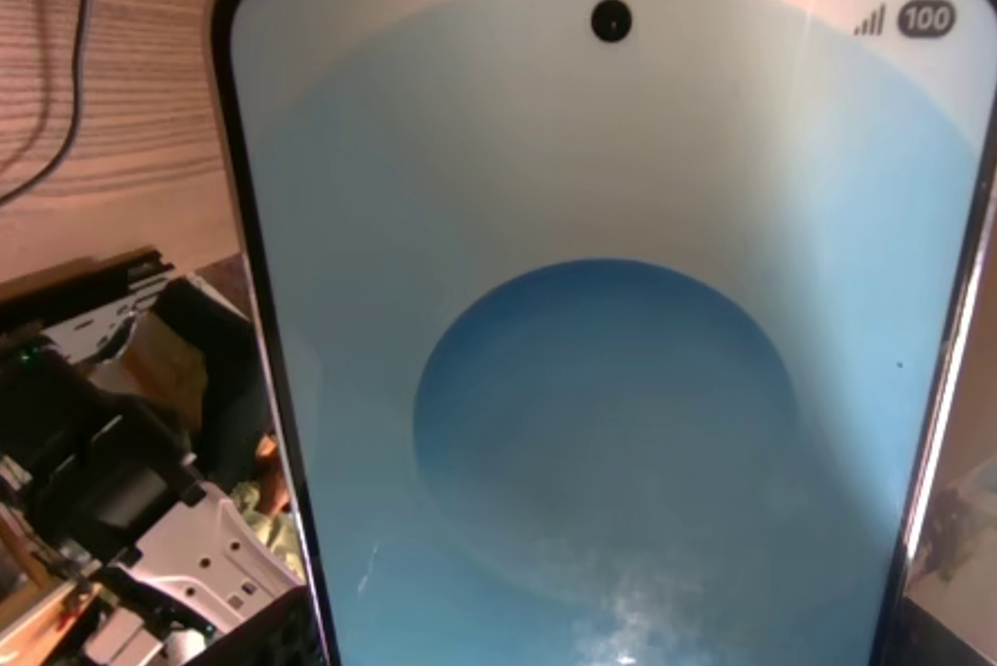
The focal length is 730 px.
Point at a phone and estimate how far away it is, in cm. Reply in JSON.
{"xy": [612, 180], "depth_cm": 6.6}
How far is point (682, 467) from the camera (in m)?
0.078
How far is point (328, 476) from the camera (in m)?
0.078
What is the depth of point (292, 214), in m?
0.067
